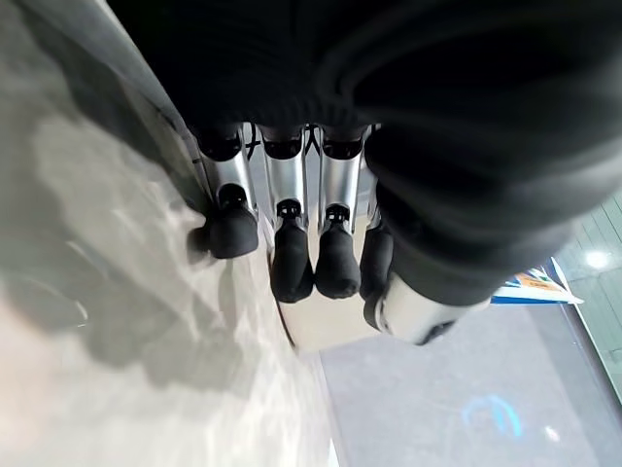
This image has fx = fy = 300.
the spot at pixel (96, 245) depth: 6.1 centimeters
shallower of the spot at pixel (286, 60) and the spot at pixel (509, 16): the spot at pixel (509, 16)
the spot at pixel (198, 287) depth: 10.3 centimeters
